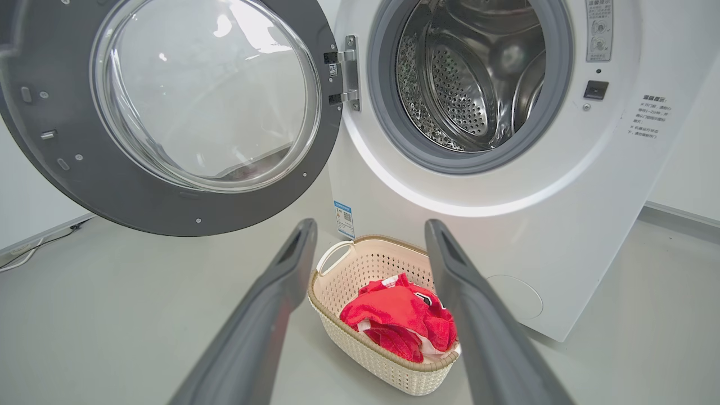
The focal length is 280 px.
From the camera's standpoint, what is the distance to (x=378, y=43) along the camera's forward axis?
0.474 m

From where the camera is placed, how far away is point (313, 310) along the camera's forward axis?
61.8 centimetres

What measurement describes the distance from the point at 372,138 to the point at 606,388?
24.35 inches

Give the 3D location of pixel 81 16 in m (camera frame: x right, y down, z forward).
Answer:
(-0.289, -0.193, 0.269)

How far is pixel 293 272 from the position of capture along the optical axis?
0.258ft

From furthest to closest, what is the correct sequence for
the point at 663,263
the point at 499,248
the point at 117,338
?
1. the point at 663,263
2. the point at 117,338
3. the point at 499,248

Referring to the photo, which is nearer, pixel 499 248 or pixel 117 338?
pixel 499 248

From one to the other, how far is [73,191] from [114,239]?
2.452ft

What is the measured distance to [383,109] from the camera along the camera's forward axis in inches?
21.05

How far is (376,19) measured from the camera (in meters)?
0.458

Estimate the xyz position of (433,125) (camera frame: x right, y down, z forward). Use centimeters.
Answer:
(21.7, -22.1, 81.3)

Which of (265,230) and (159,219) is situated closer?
(159,219)

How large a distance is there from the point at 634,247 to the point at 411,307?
739 mm

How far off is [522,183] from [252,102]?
0.412 m

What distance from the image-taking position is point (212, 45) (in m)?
0.319

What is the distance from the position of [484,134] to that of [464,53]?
222 millimetres

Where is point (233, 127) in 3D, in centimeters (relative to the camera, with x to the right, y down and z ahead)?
(-16.2, -9.3, 35.5)

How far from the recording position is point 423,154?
0.525 metres

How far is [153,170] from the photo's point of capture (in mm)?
362

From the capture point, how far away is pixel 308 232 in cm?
9.2

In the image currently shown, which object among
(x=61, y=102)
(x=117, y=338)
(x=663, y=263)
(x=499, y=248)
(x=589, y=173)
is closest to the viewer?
(x=61, y=102)

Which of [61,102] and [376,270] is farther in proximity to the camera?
[376,270]

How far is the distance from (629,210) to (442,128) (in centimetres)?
54.9
